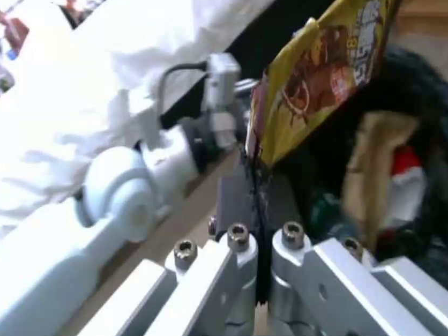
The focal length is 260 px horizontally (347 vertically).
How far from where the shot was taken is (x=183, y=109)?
80.4cm

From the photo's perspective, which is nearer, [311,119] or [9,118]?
[311,119]

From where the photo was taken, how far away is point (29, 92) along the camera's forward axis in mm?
640

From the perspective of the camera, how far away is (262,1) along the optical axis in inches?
30.84

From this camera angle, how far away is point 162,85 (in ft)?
2.26

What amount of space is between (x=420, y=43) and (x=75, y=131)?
1.08 metres

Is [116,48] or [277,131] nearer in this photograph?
[277,131]

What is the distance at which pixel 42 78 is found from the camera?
64.9 centimetres

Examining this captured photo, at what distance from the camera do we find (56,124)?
64.4 centimetres

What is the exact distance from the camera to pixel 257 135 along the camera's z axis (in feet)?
0.43

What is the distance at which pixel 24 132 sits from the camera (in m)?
0.63

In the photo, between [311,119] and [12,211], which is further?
[12,211]

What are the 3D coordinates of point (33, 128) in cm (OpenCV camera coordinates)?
(-46.4, -7.1, 63.3)

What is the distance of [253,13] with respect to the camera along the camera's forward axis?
79.0 cm

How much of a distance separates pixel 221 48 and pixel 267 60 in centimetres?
20.0

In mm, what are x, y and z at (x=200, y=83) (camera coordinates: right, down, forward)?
(-73, -195, 798)

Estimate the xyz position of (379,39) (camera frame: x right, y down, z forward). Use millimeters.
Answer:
(93, -58, 155)

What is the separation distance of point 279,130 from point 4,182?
0.75 meters

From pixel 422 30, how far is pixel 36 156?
1.21 m
